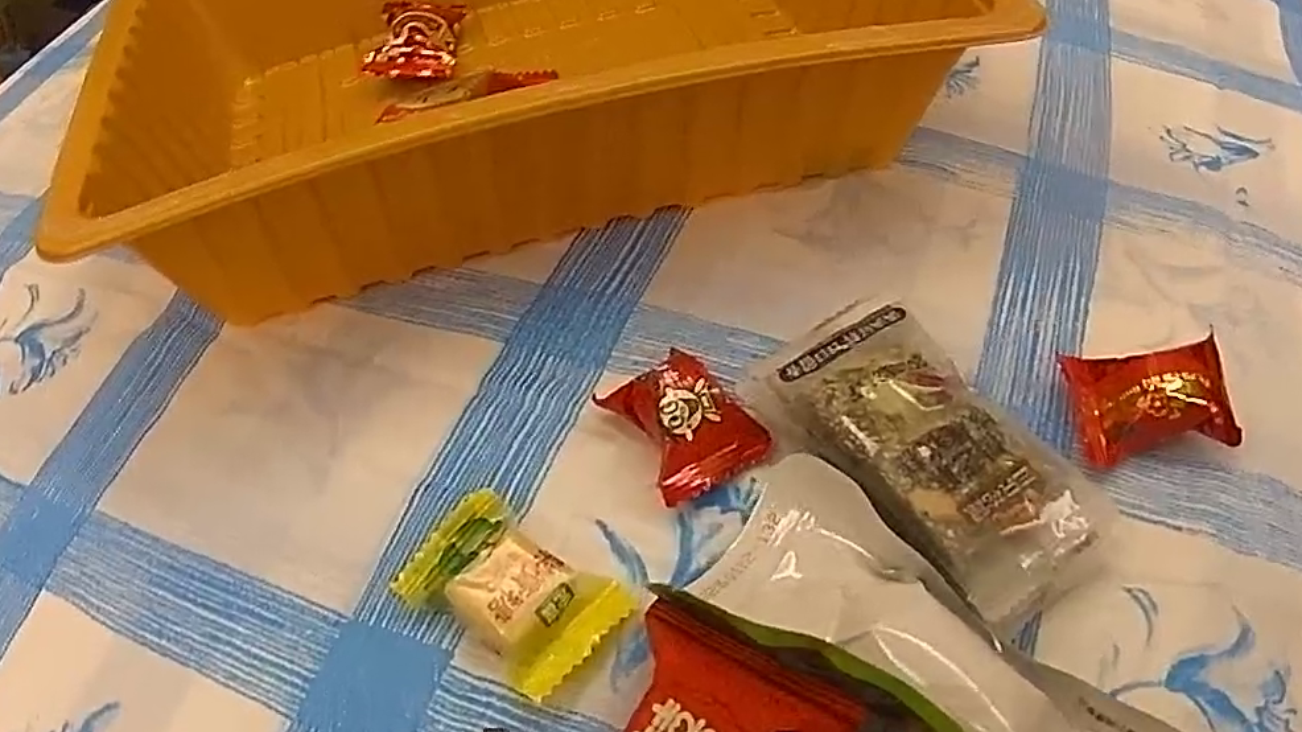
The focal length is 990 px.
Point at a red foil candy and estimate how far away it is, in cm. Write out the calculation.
Position in the image: (676, 404)
Edge pixels: (649, 370), (724, 479)
Span in the image = sqrt((724 - 649)^2 + (479 - 370)^2) = 132 px
Real span ≈ 3.0 cm
Distance from the camera = focal length * real span / span in the image = 990 * 3.0 / 132 = 22.5 cm
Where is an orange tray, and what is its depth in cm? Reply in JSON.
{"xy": [742, 12], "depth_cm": 35.2}
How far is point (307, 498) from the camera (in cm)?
23.8
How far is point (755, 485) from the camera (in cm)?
23.1
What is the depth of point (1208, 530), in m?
0.21
